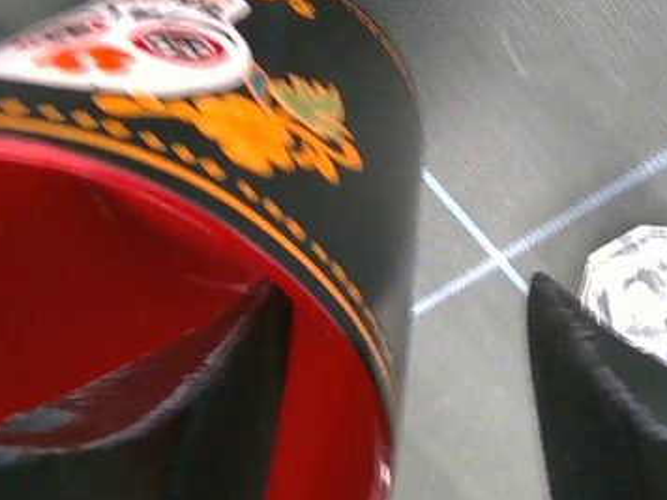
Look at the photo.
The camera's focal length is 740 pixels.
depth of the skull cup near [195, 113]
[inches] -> 4.3 in
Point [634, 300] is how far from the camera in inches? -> 8.5 in
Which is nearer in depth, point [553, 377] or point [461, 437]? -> point [553, 377]
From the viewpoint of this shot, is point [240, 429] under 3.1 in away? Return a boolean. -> false
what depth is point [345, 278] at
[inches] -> 4.2 in
